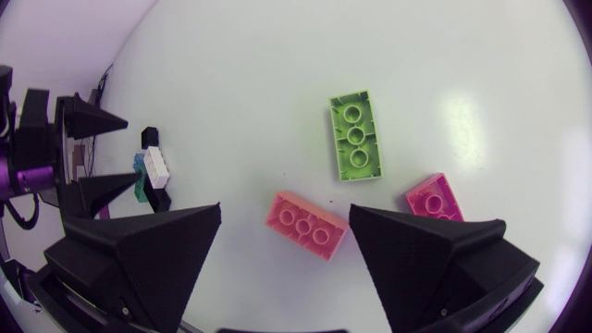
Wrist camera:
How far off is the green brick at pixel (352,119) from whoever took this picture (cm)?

14.8 centimeters

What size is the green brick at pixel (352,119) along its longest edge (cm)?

6.2 centimeters

